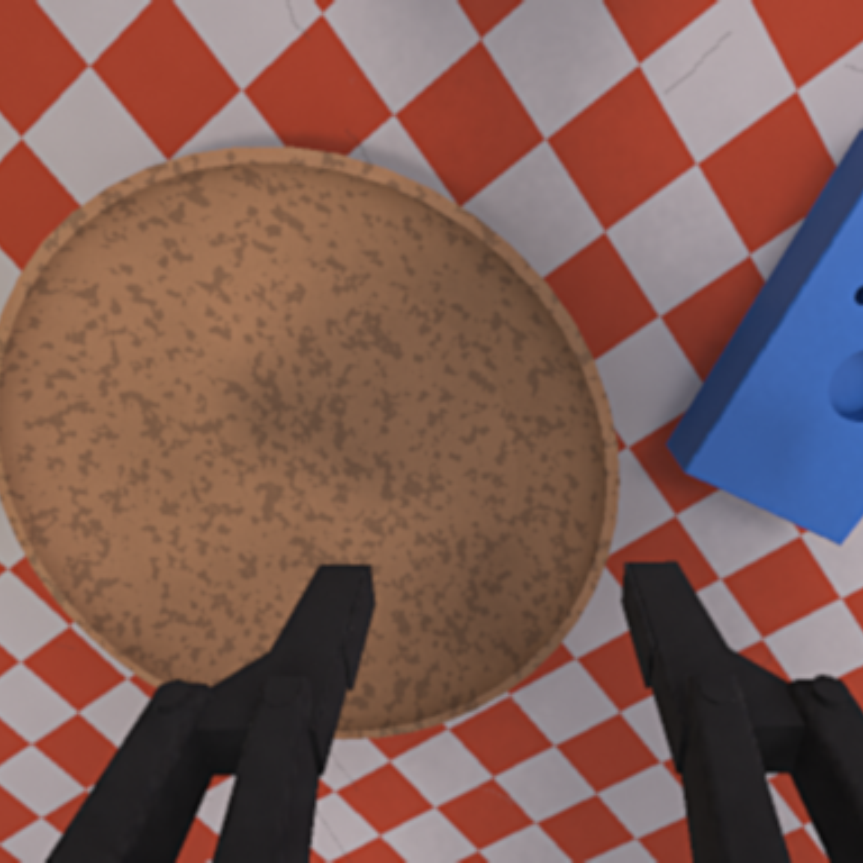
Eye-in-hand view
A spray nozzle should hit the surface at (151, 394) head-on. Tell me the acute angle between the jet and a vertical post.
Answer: 0°
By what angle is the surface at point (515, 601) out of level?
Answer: 26°
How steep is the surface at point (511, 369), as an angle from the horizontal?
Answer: 21°
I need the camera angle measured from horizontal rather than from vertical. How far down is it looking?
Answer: 69°
